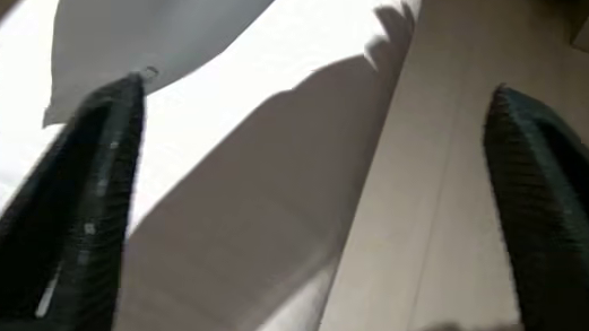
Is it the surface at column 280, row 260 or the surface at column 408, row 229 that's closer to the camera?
The surface at column 280, row 260.
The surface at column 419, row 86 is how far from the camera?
1.45m.
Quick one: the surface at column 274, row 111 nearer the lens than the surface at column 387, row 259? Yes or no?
Yes.
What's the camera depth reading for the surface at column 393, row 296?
1.19m.
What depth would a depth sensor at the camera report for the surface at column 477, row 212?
1.31m.
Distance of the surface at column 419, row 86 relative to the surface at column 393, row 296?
0.46m.
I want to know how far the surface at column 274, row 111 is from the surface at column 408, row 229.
0.92m.
